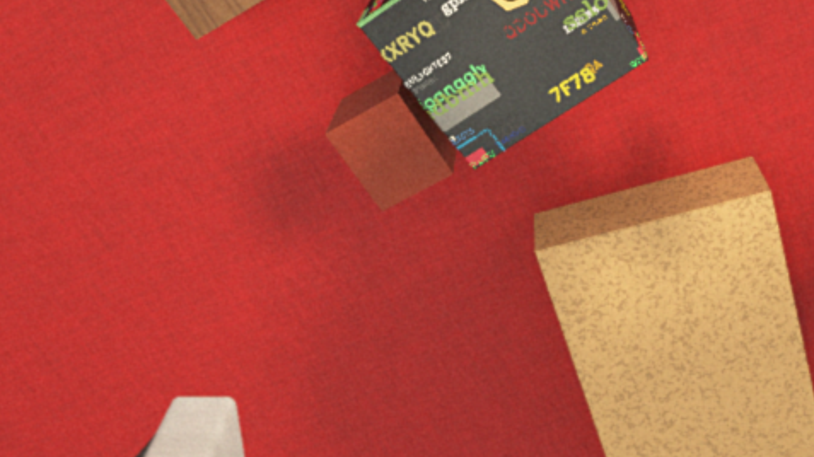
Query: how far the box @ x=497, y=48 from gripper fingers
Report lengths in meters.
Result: 0.215
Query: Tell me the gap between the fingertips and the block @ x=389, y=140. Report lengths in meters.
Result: 0.252
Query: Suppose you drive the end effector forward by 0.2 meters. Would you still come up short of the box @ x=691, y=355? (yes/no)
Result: Yes
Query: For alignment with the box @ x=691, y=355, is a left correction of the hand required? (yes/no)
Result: No
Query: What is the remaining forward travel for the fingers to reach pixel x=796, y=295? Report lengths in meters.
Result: 0.272
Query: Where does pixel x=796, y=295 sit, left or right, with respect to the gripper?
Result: right
